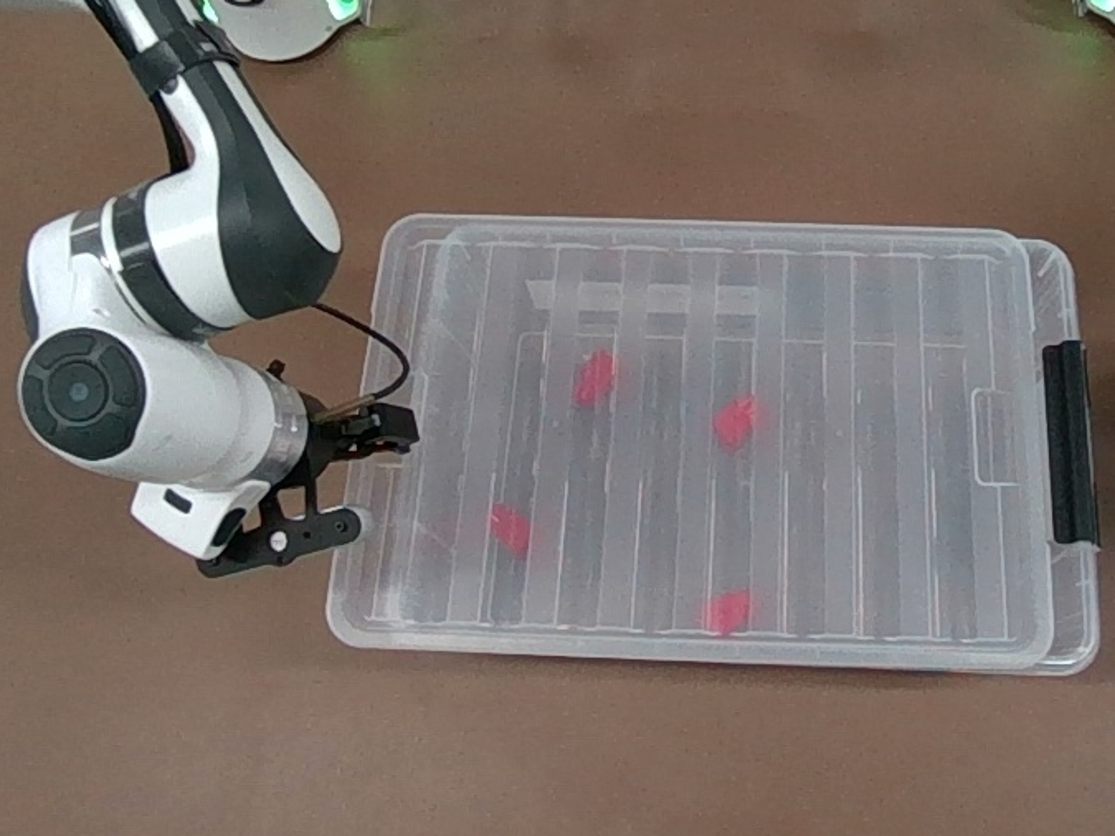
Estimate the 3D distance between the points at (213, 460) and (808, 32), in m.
0.896
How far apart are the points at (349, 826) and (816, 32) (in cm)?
98.8
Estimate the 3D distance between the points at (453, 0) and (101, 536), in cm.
73.2
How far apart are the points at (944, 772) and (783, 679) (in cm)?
16.9
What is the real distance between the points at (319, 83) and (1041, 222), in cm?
85.6
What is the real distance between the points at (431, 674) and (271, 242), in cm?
55.9
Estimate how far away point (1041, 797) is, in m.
1.000
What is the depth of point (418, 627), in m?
0.873
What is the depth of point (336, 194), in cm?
124.2
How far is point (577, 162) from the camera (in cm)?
124.9
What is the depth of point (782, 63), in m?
1.282
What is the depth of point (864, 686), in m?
1.035
